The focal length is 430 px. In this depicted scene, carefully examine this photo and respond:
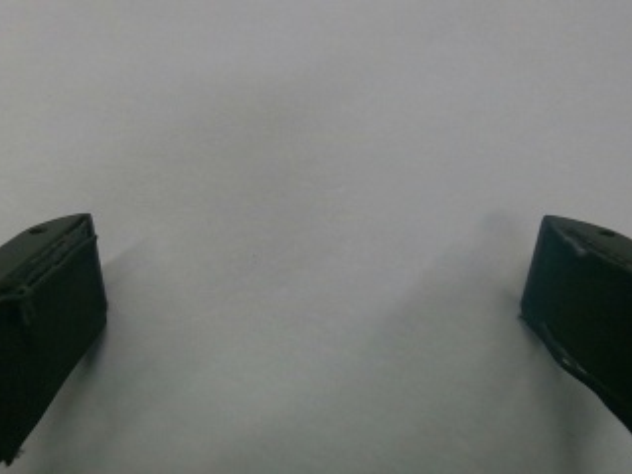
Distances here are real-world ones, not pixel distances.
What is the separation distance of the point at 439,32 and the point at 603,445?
0.114 meters

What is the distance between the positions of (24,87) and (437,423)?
0.136 metres

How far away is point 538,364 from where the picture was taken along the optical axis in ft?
0.296

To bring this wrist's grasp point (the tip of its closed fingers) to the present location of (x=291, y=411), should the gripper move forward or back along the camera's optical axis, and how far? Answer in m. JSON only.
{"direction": "back", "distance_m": 0.023}

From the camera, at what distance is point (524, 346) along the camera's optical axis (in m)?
0.093

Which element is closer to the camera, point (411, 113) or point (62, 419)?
point (62, 419)

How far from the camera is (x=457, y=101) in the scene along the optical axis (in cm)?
12.3

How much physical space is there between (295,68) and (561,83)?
0.255 ft

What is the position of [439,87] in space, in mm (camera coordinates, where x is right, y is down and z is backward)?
(35, -42, -124)

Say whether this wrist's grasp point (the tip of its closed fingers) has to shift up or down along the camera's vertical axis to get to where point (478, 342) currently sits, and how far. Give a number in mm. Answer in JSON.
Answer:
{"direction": "down", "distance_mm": 21}

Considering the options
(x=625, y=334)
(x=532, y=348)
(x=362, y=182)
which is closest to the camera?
(x=625, y=334)

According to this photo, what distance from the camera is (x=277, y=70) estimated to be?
0.403 feet

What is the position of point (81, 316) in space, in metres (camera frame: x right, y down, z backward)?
(-0.042, 0.014, -0.075)

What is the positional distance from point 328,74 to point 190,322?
79 mm

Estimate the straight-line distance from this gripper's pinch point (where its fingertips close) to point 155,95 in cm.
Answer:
6.3

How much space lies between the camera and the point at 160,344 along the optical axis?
0.091 meters

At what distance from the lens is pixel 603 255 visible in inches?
2.82

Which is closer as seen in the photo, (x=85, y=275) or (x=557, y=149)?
(x=85, y=275)

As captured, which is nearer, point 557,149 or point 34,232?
point 34,232

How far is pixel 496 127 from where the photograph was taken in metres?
0.121

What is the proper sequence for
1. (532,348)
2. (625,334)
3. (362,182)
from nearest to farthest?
(625,334) < (532,348) < (362,182)

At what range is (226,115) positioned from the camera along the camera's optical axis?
116mm

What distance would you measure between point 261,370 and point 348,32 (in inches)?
3.96

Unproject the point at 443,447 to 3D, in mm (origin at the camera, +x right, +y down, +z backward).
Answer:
(26, 43, -89)

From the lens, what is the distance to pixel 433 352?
0.315ft

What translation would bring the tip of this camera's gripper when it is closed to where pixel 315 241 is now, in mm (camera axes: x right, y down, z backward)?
(-2, -1, 8)
